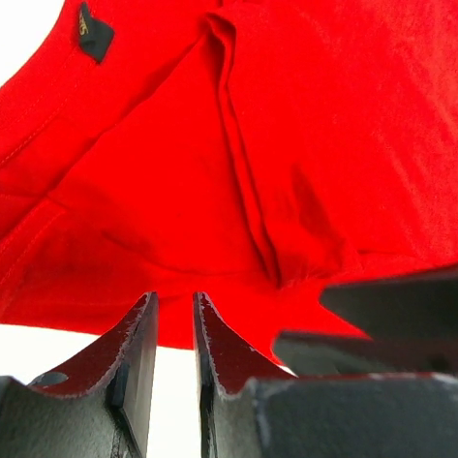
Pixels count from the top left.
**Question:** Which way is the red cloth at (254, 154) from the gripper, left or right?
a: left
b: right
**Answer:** b

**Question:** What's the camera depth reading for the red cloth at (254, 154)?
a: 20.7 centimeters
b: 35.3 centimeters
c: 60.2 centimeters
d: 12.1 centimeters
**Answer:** a

